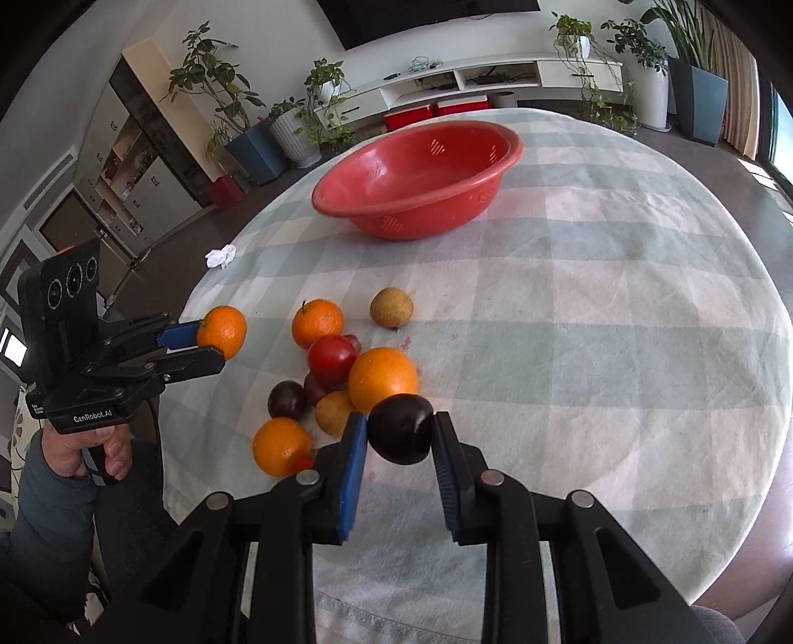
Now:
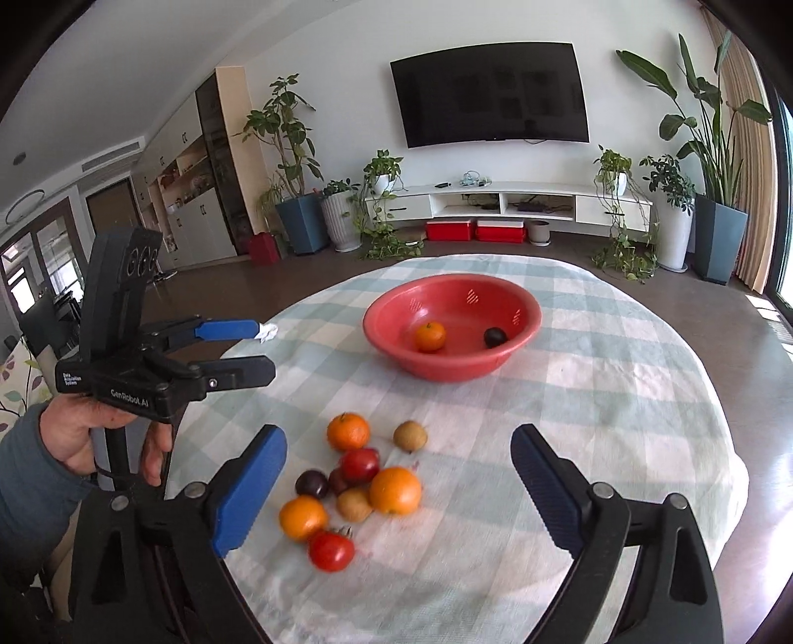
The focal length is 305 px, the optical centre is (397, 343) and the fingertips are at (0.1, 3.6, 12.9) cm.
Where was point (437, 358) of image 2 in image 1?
[403, 201]
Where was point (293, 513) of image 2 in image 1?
[266, 442]
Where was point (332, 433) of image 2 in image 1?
[297, 329]
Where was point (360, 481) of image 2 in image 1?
[338, 381]
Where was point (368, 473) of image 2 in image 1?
[343, 366]
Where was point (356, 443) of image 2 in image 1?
[325, 333]
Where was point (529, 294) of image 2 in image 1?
[501, 126]
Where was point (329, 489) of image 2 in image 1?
[307, 401]
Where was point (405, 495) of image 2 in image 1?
[394, 384]
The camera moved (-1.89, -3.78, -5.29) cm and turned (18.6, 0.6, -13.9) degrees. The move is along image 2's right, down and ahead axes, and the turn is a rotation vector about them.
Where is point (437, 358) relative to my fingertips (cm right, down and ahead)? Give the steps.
Match in image 1: (403, 201)
Lens distortion: too large to triangulate
Depth ≈ 25.0 cm
Right of the camera = (x − centre x) × depth / focal length = (437 − 397) × 25.0 / 305 = 3.3 cm
Down from the camera = (y − centre y) × depth / focal length = (358 − 343) × 25.0 / 305 = 1.2 cm
Offset = (right, down, depth) − fingertips = (3.3, 1.2, 25.0) − (0.1, 3.6, 12.9) = (3.2, -2.4, 12.1) cm
If I closed now, would that point be between the fingertips? no
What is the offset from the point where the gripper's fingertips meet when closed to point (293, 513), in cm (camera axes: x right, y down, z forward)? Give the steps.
Match in image 1: (266, 442)
Lens distortion: large, but it has little effect on this depth
Corrected for the turn = (266, 442) rotated by (-18.6, -0.6, 13.9) degrees = (204, 525)
Disparity in x = 204 − 293 = -89 px
Pixels from centre = 204 − 397 = -193 px
Depth = (focal length × move right − pixels from centre × move ahead) / disparity = (305 × (-1.89) − (-193) × (-5.29)) / (-89) = (-576.45 − 1020.97) / (-89) = -1597.42 / (-89) = 17.9 cm
Right of the camera ≈ -7.3 cm
Down from the camera ≈ 11.8 cm
Offset = (right, down, depth) − fingertips = (-7.3, 11.8, 17.9) − (0.1, 3.6, 12.9) = (-7.4, 8.2, 5.0) cm
If I closed now, would that point be between the fingertips? no
